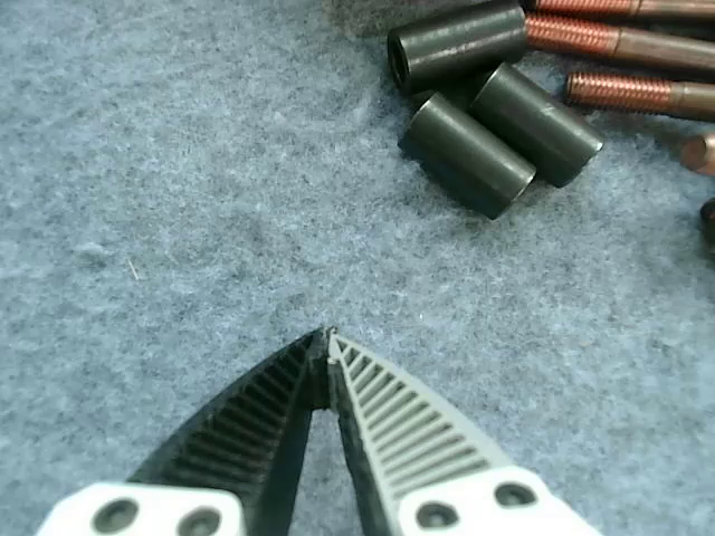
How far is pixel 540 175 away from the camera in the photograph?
0.457 feet

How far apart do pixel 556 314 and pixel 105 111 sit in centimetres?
13.8

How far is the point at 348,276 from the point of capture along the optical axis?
13.9cm

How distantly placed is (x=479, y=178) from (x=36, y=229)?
12.0 centimetres

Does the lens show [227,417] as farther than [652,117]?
No

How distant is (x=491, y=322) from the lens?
0.139 m

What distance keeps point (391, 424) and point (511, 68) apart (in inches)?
3.77

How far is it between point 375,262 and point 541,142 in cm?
5.3

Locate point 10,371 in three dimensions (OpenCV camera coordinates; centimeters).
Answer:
(-9.2, 2.7, 13.4)

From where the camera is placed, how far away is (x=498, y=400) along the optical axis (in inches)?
5.39

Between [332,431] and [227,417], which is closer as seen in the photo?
[227,417]

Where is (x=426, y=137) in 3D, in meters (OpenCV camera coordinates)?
(0.018, -0.034, 0.130)

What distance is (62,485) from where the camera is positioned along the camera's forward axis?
13.2 centimetres

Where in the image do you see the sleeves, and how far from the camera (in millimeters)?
[492, 124], 134 millimeters

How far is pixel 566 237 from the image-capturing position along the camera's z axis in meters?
0.142

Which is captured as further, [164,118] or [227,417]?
[164,118]

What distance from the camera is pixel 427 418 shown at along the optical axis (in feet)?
0.314

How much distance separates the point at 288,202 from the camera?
140 mm
